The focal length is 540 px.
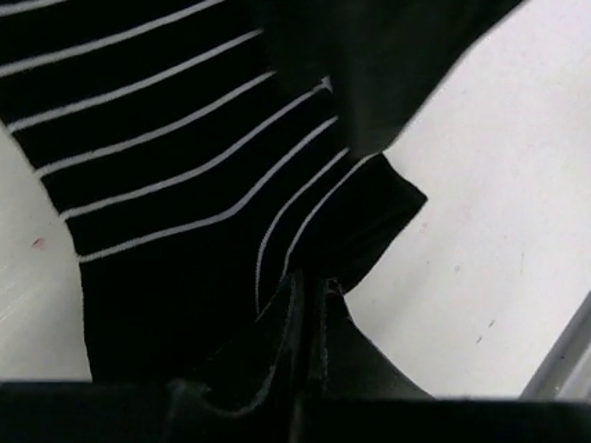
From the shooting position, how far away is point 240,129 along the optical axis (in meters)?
0.147

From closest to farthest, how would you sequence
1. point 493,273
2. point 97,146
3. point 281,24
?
point 281,24, point 97,146, point 493,273

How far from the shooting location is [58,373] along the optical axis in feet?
0.431

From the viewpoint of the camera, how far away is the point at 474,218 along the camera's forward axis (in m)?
0.188

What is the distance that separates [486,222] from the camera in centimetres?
19.0

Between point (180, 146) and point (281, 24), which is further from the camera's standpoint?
point (180, 146)

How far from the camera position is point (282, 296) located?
0.126 meters

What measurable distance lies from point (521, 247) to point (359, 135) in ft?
0.402

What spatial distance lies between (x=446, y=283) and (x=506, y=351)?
0.041 meters

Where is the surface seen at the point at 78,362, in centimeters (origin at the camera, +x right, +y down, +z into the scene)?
(-5.2, 3.4, 13.3)

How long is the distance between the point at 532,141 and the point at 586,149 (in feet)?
0.109

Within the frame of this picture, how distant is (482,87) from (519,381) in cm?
11.2

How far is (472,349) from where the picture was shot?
19.0cm

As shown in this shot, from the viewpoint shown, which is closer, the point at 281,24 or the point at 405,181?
the point at 281,24

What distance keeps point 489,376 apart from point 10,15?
0.183 metres

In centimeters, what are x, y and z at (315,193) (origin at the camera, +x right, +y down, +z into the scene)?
(0.6, -0.8, 15.6)

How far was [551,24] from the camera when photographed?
20.3 centimetres

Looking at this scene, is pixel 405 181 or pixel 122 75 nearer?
pixel 122 75

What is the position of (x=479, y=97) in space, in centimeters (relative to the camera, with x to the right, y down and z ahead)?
(6.5, -4.4, 18.7)

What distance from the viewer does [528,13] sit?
19.6 cm

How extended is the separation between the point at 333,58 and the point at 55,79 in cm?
7.4

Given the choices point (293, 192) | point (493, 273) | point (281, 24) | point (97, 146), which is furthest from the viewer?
point (493, 273)

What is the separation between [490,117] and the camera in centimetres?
19.0
